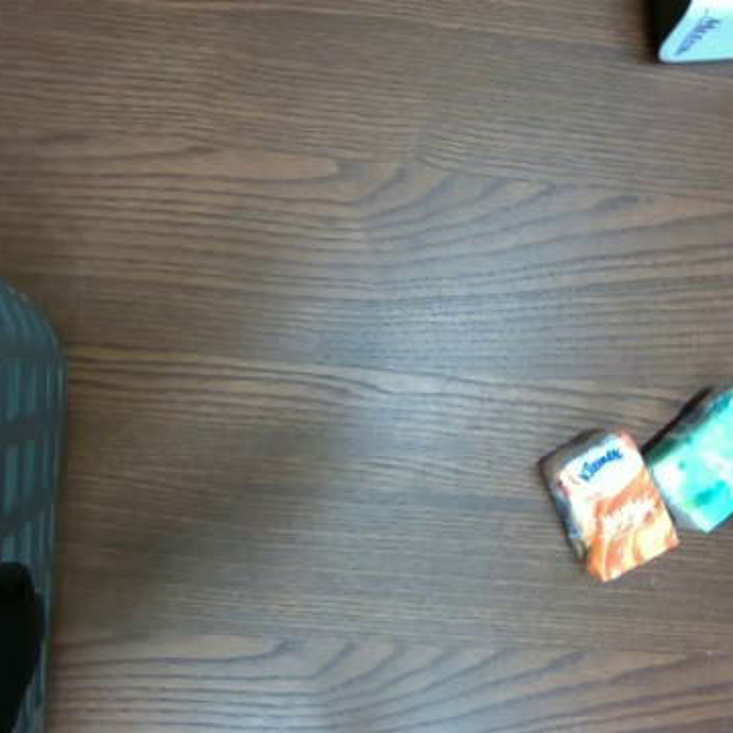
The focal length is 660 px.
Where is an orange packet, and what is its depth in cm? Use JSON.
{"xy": [611, 508], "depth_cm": 37.6}
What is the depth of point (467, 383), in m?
0.400
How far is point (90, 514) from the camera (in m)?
0.381
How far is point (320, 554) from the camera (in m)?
0.392
